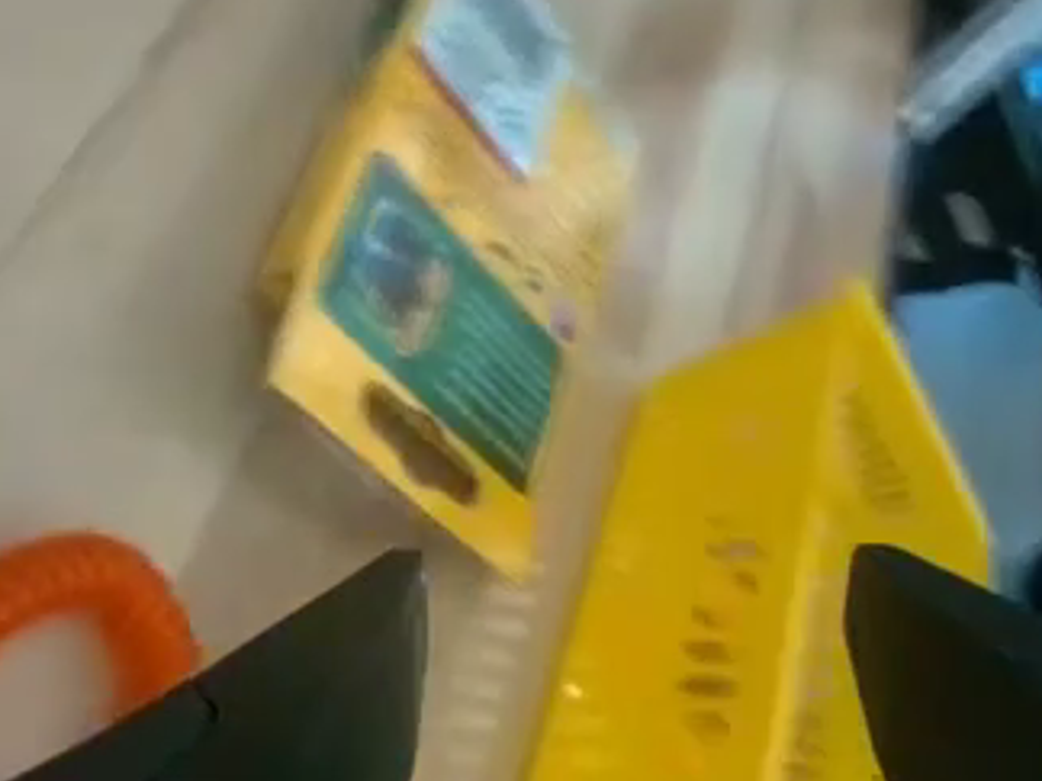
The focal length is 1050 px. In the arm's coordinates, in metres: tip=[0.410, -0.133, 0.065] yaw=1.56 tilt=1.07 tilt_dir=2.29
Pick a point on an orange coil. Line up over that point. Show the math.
Orange coil: at (75, 573)
Going straight down, the gripper lands at: (212, 624)
Offset right in the picture ~ -0.025 m
Offset up in the picture ~ 0.005 m
Picture right, in the arm's axes = (cos(yaw), sin(yaw)) = (cos(1.56), sin(1.56)) = (0.011, 1.000)
Picture up, in the arm's axes = (-sin(yaw), cos(yaw)) = (-1.000, 0.011)
Move = offset right * picture right + offset up * picture up = -0.025 * (0.011, 1.000) + 0.005 * (-1.000, 0.011) = (-0.005, -0.025) m
Goal = tip + move = (0.410, -0.133) + (-0.005, -0.025) = (0.405, -0.158) m
Distance to move = sqrt((-0.005)**2 + (-0.025)**2) = 0.025 m
Already lined up (within 0.02 m)? 0.025 >= 0.02, so no
